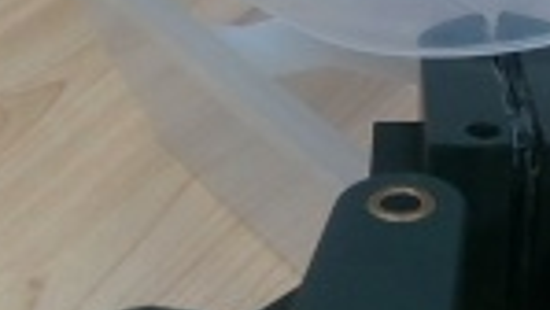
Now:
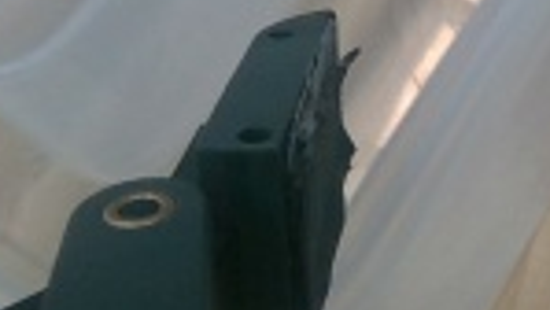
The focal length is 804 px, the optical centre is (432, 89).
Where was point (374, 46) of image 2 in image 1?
out of view
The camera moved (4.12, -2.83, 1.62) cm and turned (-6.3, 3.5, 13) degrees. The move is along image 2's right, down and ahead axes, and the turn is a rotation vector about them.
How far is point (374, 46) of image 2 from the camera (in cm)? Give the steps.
In image 1: out of view, so can't triangulate
Estimated depth ≈ 24.6 cm
